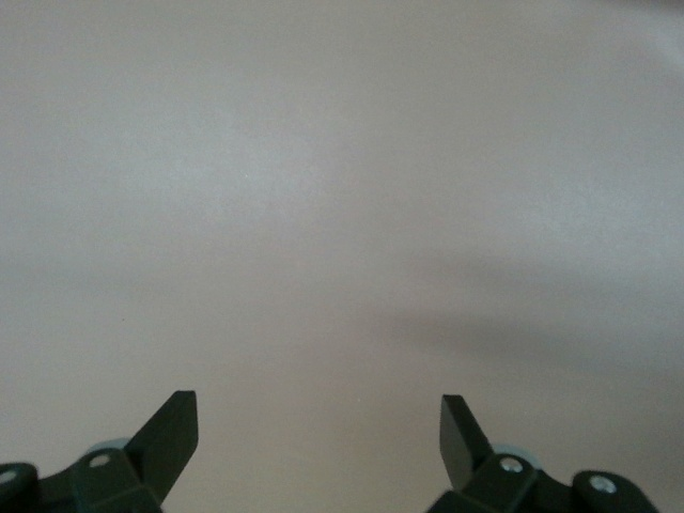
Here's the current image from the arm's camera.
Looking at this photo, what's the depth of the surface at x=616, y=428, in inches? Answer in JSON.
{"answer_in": 22.6}
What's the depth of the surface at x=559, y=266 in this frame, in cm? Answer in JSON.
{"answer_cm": 55.6}
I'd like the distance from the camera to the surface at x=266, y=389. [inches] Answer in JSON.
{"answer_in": 23.2}
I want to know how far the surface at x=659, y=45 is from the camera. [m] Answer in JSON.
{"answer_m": 0.522}
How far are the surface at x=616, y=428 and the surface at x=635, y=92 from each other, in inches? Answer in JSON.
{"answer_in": 17.8}
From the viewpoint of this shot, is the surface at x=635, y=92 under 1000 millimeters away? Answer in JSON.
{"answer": true}
